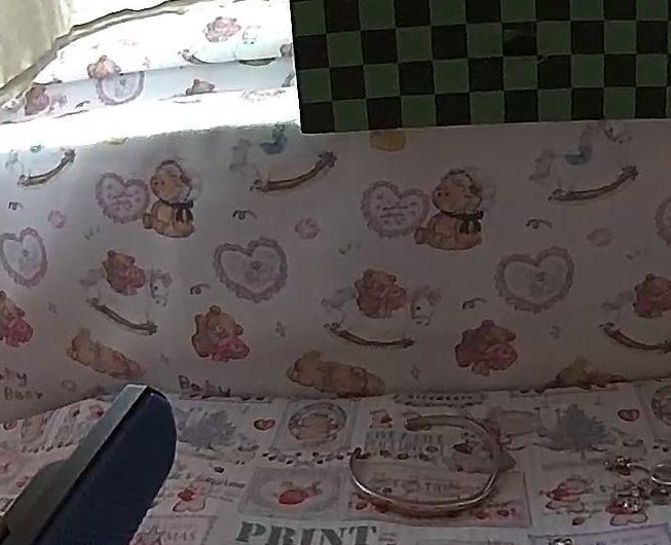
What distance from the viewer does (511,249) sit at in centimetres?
27.9

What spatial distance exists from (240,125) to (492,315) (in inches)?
5.77

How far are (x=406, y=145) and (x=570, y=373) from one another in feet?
0.474

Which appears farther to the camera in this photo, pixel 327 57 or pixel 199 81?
pixel 199 81

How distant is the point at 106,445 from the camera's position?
9.3 centimetres

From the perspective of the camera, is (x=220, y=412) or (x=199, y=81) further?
(x=199, y=81)

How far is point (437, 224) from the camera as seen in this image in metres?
0.278

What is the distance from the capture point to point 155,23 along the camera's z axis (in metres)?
0.370

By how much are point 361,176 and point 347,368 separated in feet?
0.330

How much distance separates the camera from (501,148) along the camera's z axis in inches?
10.19

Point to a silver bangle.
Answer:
(424, 479)

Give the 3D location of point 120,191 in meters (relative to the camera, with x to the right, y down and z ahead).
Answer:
(-0.107, -0.037, 0.298)

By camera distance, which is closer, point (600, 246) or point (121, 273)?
point (600, 246)

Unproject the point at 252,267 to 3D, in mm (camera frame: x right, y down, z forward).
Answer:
(-40, -2, 301)

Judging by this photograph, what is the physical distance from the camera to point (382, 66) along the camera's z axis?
231mm

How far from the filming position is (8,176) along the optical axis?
1.003 ft

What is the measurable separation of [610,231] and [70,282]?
0.905ft

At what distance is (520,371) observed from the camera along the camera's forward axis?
1.010 feet
